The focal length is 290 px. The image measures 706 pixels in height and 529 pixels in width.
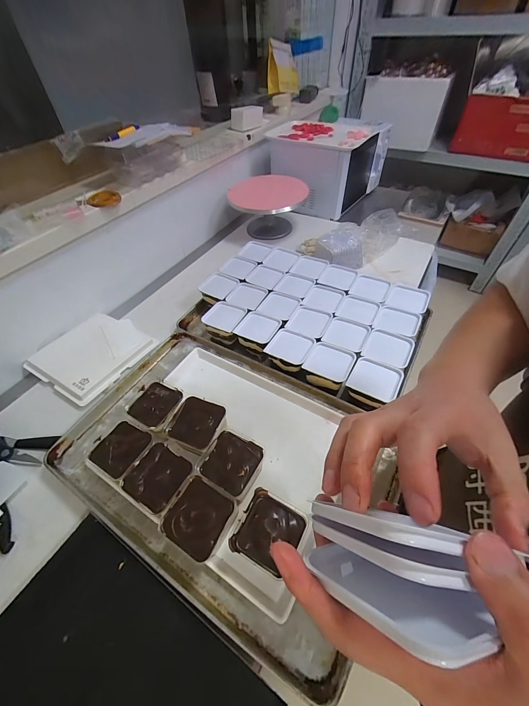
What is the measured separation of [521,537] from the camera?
0.159m

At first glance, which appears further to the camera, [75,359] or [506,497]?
[75,359]

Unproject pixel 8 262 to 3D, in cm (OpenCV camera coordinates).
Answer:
(-55.6, -19.6, 62.4)

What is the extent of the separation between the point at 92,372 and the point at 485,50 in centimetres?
253.6

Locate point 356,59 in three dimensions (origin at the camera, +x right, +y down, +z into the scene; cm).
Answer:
(52.0, -165.3, 161.9)

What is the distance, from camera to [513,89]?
58.47 inches

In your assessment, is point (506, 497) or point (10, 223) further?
point (10, 223)

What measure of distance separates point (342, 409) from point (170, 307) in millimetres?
577

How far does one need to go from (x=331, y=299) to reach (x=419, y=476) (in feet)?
2.186

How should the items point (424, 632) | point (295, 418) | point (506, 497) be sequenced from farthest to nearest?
point (295, 418) > point (506, 497) > point (424, 632)

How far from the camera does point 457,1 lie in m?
1.393

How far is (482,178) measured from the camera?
75.44 inches

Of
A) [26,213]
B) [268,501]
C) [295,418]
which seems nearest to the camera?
[268,501]

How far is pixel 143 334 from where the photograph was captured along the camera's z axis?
80.2cm

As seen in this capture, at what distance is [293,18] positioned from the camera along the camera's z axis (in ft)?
3.744

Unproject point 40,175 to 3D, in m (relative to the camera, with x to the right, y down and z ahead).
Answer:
(-0.579, -0.461, 0.743)

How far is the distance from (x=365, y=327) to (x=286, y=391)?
0.255 metres

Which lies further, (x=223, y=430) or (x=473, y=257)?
(x=473, y=257)

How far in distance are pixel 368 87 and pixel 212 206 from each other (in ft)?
3.568

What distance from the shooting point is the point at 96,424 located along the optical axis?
610 millimetres

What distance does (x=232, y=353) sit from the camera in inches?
27.68

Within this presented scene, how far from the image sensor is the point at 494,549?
0.411ft

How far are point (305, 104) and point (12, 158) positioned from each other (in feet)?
4.210
